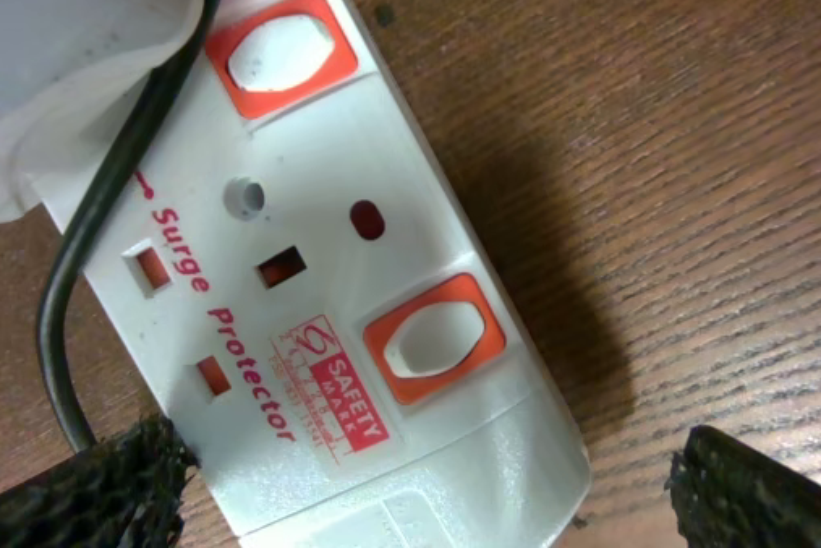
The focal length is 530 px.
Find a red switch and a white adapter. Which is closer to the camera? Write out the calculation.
Red switch: at (431, 338), depth ≈ 8.9 cm
White adapter: at (18, 77), depth ≈ 6.5 cm
Comparison: 6.5 < 8.9
Answer: white adapter
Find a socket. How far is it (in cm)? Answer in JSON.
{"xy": [326, 256], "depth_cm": 8.8}
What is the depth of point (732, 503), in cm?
7.8
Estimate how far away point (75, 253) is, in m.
0.093
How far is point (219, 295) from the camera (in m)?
0.092
